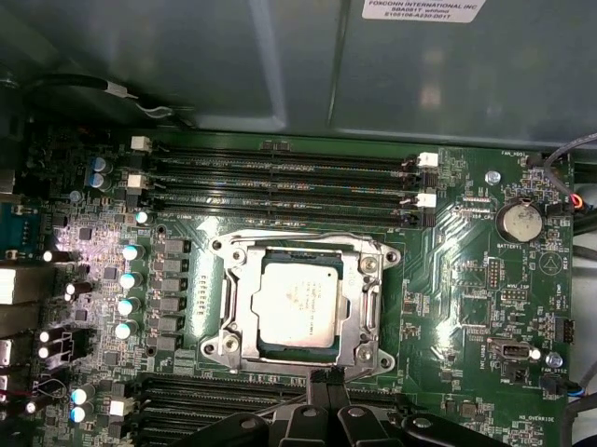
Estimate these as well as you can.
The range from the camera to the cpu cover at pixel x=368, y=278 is 19.2 centimetres.
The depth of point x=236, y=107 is 18.3 centimetres.
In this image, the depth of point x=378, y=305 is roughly 19.2 centimetres.
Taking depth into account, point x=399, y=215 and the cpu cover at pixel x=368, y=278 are 3.8 centimetres apart.
